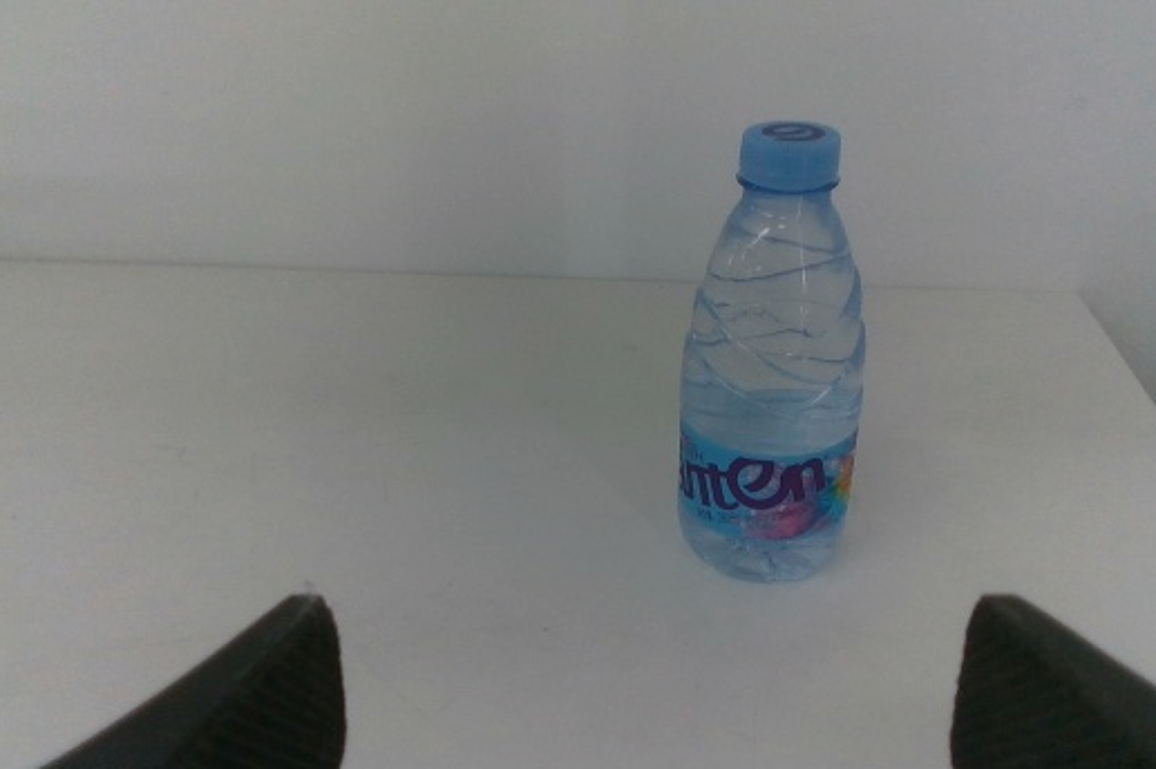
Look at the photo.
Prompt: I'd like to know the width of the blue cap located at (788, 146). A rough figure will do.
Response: 1 in

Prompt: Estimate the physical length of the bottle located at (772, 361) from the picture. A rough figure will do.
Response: About 6 in.

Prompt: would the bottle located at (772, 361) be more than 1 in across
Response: yes

